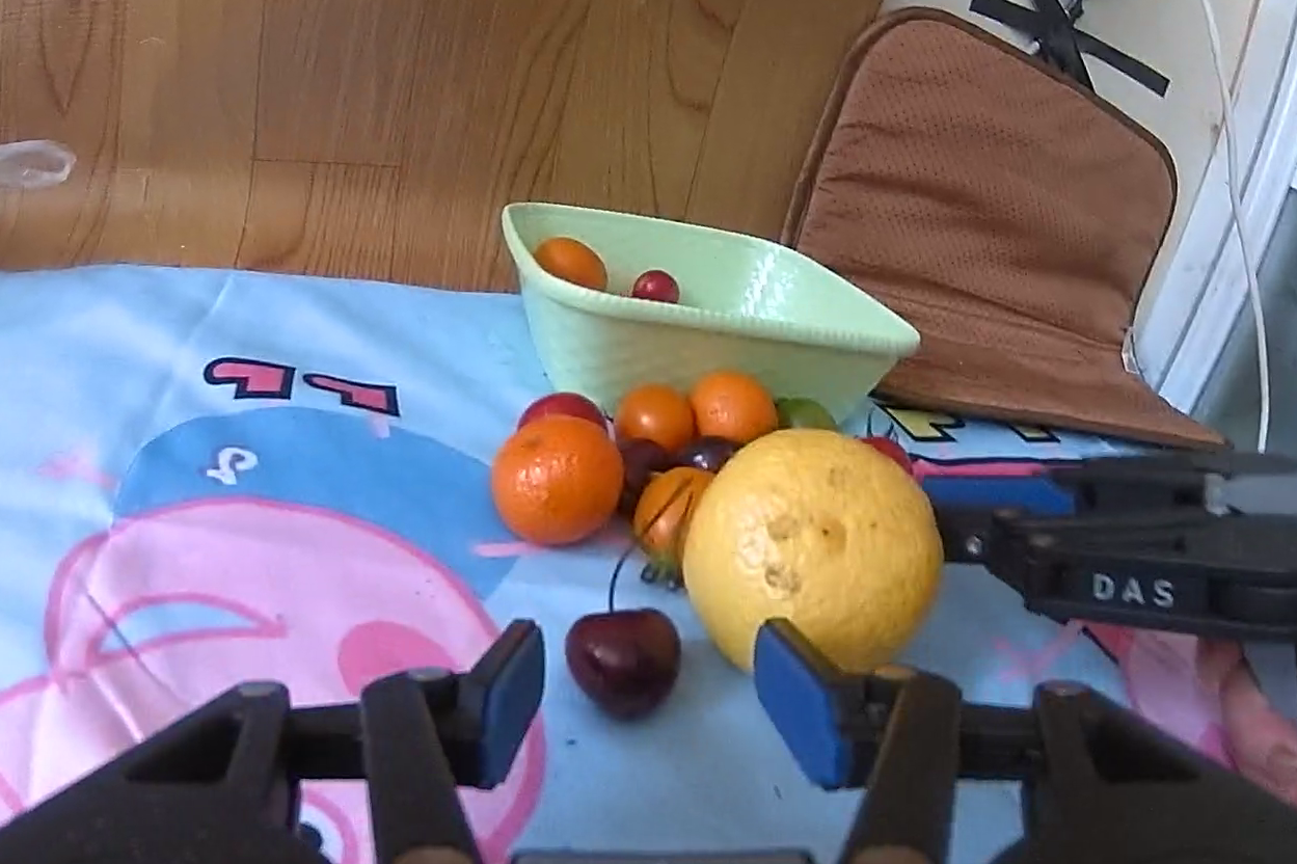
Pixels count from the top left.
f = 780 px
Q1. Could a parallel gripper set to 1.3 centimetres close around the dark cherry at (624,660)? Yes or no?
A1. no

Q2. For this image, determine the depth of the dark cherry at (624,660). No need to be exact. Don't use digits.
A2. seventeen centimetres

